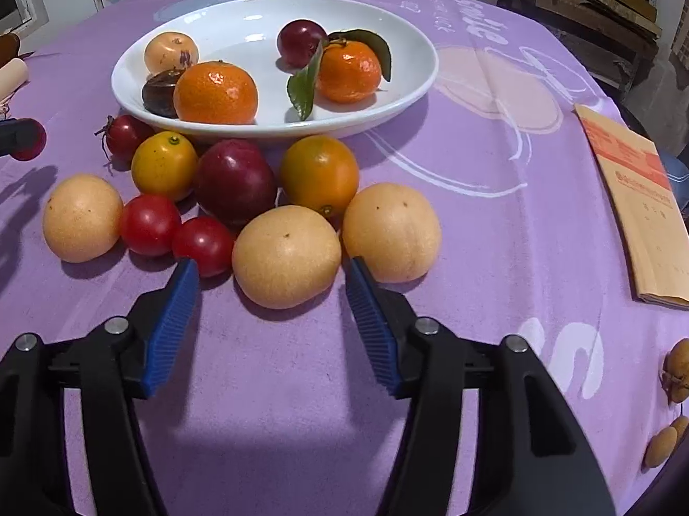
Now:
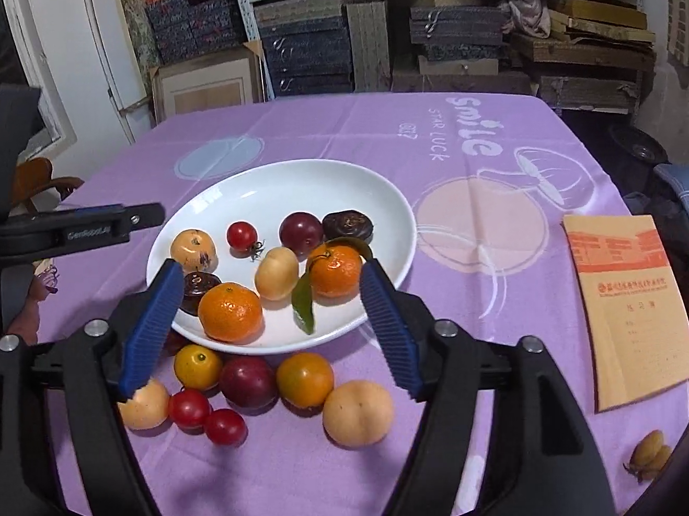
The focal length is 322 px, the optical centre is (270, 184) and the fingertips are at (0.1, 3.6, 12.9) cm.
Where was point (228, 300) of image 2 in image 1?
[216, 70]
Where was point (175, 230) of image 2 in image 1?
[153, 35]
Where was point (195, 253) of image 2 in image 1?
[175, 52]
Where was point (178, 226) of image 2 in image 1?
[157, 33]
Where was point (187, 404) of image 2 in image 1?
[147, 212]
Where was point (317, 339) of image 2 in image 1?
[335, 121]
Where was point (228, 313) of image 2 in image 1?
[215, 84]
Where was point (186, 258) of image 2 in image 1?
[164, 56]
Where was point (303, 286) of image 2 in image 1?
[307, 76]
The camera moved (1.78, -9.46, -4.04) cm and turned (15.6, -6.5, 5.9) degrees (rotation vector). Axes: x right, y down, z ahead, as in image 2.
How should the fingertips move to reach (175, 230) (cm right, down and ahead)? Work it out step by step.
Same point in image 1: (153, 35)
Lens distortion: too large to triangulate
Estimated depth ≈ 34.6 cm
Right of the camera ≈ -10.6 cm
Down from the camera ≈ 5.1 cm
From the fingertips = (right, down, depth) - fingertips = (-10.6, 5.1, 34.6) - (0.1, 3.6, 12.9) = (-10.7, 1.5, 21.7) cm
Is that point where the fingertips would close? no
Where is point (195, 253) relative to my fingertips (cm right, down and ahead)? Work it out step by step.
Same point in image 1: (175, 52)
Lens distortion: too large to triangulate
Estimated depth ≈ 28.8 cm
Right of the camera ≈ -6.9 cm
Down from the camera ≈ 6.4 cm
From the fingertips = (right, down, depth) - fingertips = (-6.9, 6.4, 28.8) - (0.1, 3.6, 12.9) = (-7.0, 2.8, 15.9) cm
Is that point where the fingertips would close? no
